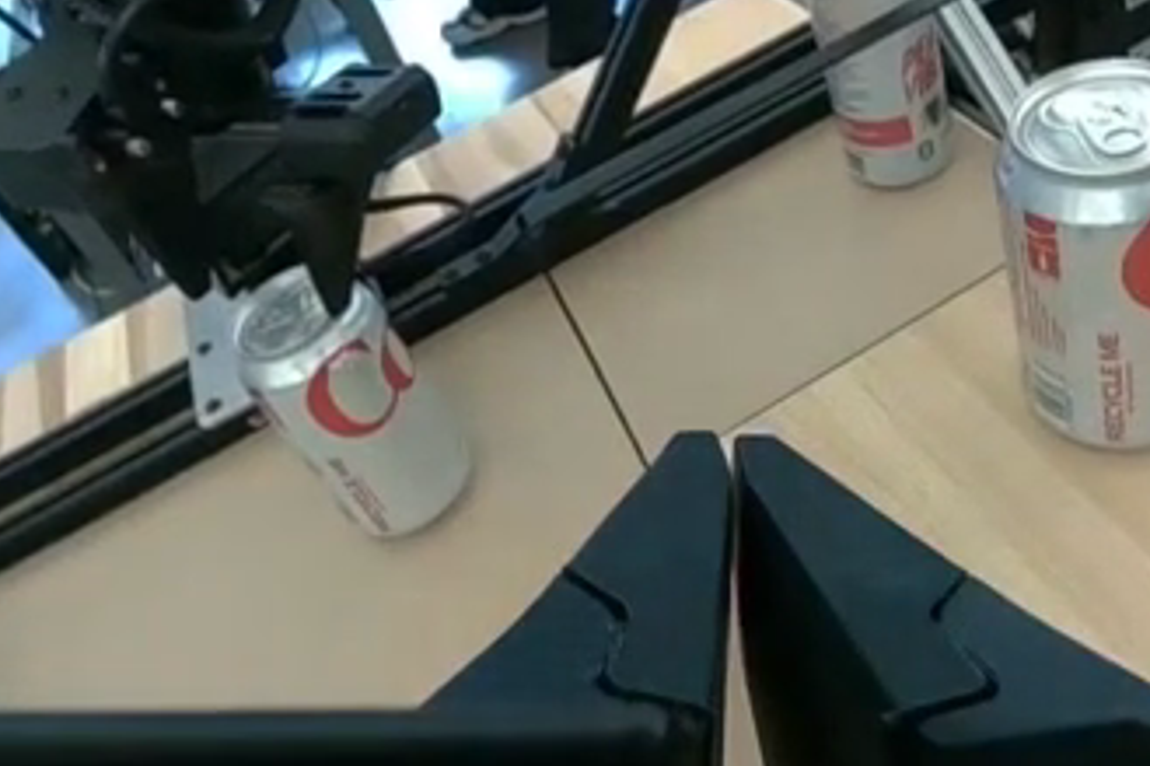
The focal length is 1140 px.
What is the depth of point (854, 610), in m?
0.070
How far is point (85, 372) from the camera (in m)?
0.715
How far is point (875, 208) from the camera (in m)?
0.590
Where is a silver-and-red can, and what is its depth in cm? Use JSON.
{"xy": [1116, 152], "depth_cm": 31.3}
